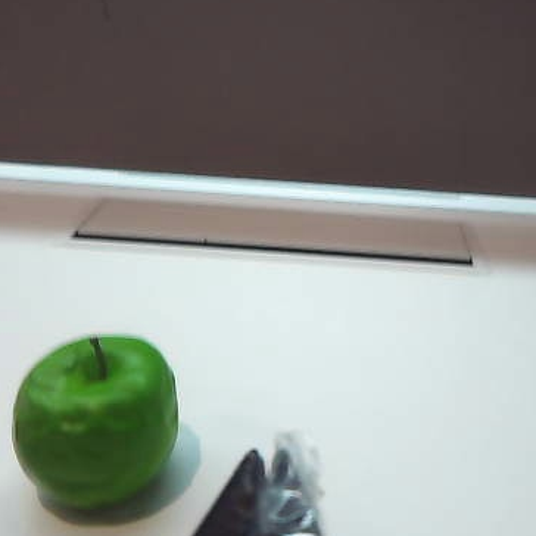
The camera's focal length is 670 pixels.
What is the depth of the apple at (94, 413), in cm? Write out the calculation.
Physical span ~ 8.2 cm
Opposite edges: (86, 338), (104, 506)
Apparent span = sqrt((104 - 86)**2 + (506 - 338)**2) = 169 px
Depth = focal length * physical span / apparent span = 670 * 8.2 / 169 = 32.5 cm
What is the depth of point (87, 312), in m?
0.50
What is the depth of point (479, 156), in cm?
69.9
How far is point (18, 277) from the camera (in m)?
0.54
